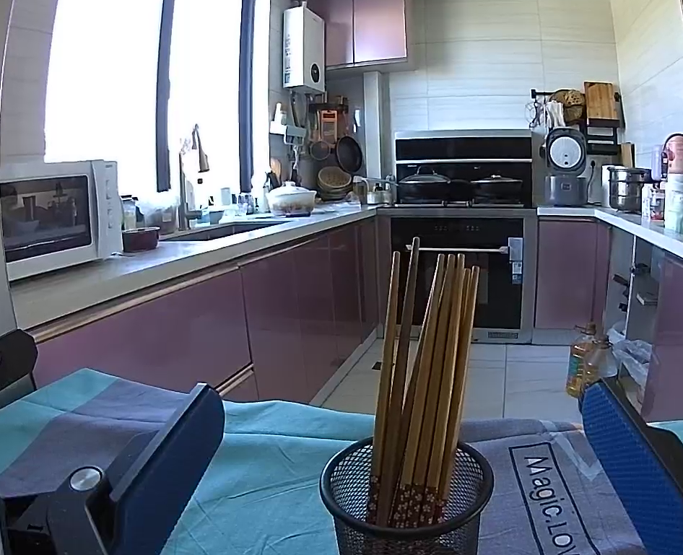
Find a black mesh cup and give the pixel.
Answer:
(407, 537)

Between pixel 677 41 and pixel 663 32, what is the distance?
18.0 cm

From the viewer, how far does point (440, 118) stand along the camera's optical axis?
2.674 m

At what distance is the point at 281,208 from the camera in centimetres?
209.4

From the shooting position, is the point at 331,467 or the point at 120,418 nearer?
the point at 331,467

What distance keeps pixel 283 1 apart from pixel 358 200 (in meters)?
1.333

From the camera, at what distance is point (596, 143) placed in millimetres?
2291

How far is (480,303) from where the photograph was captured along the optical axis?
2.333m

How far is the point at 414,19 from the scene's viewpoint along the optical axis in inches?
101.29

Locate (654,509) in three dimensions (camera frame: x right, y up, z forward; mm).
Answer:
(56, -45, 59)

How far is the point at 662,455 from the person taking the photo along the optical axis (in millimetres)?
62

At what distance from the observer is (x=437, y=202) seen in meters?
2.415

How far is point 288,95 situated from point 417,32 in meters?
0.987

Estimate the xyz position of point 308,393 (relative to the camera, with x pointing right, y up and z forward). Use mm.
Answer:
(-135, -453, 1696)

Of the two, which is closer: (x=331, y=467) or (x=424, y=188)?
(x=331, y=467)

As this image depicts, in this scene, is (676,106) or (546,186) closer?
(676,106)

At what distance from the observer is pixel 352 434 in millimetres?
387

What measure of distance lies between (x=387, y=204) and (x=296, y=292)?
1.122m
